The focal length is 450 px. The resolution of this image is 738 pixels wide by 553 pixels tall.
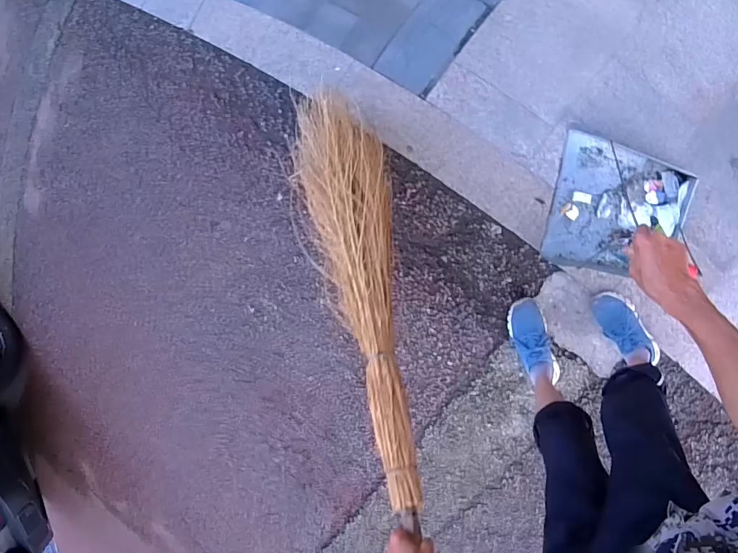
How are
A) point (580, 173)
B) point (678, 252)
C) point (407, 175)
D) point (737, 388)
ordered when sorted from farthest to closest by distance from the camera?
point (407, 175)
point (580, 173)
point (678, 252)
point (737, 388)

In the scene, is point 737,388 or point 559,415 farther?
point 559,415

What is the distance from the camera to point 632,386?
2.361 ft

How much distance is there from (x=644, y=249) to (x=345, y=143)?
0.61 meters

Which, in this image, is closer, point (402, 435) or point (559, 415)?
point (402, 435)

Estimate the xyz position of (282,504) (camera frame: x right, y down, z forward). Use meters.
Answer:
(-0.382, 0.881, 1.595)

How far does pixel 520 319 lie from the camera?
1.09 m

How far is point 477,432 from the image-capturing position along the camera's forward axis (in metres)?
1.24

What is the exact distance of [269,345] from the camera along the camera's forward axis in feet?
4.55

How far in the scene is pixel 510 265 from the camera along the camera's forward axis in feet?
3.58

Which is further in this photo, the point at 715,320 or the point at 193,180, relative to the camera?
the point at 193,180

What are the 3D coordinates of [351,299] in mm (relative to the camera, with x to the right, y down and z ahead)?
(-31, 40, 785)

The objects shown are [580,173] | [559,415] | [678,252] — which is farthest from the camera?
[580,173]

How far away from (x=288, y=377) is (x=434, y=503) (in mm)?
653

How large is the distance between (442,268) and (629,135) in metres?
0.58

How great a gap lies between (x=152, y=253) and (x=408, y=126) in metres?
0.96

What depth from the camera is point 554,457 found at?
2.182 feet

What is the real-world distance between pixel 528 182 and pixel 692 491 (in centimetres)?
79.2

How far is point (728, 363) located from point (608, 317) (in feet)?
2.46

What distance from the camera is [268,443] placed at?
152.7cm

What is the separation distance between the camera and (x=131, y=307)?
1.54 metres

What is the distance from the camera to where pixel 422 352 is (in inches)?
48.44

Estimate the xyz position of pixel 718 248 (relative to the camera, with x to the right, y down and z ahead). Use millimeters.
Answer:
(873, -105, 877)
